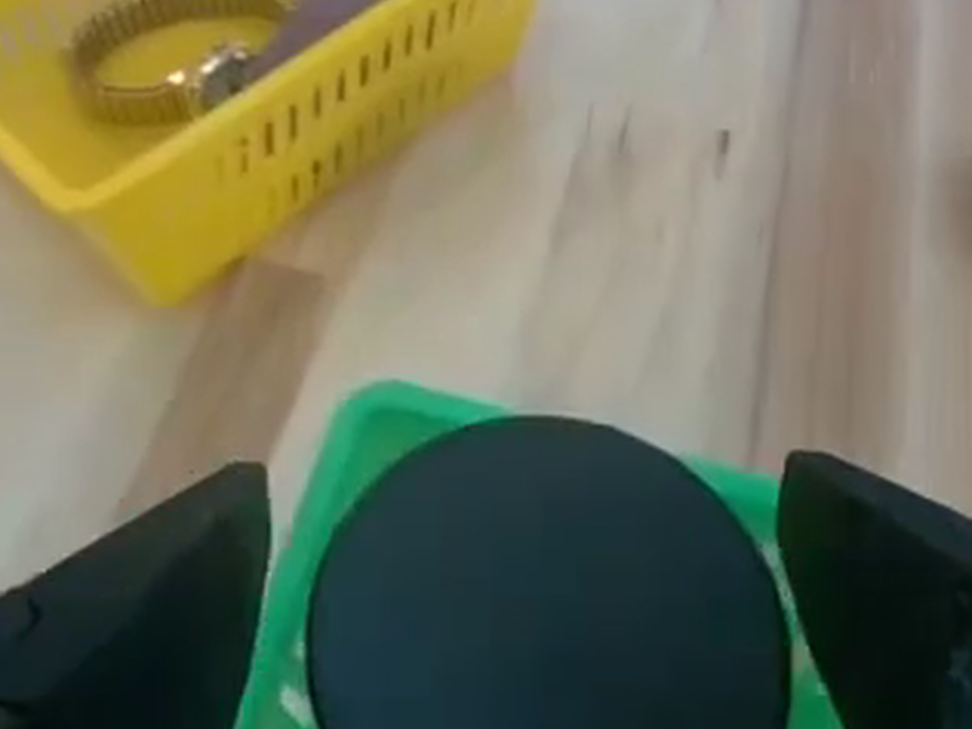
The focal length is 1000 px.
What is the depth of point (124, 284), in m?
0.240
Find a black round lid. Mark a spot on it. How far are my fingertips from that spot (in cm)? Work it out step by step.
Where the fingertips would meet: pixel (538, 498), depth: about 11.0 cm
Black round lid: pixel (545, 604), depth: about 9.2 cm
Ahead = object depth - fingertip depth = 9.2 - 11.0 = -1.8 cm
Right of the fingertips: about -0.1 cm
Down from the fingertips: about 0.7 cm
Distance = sqrt(ahead^2 + right^2 + down^2) = sqrt((-1.8)^2 + (-0.1)^2 + 0.7^2) = 1.9 cm
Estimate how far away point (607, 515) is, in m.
0.098
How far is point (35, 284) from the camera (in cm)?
24.0
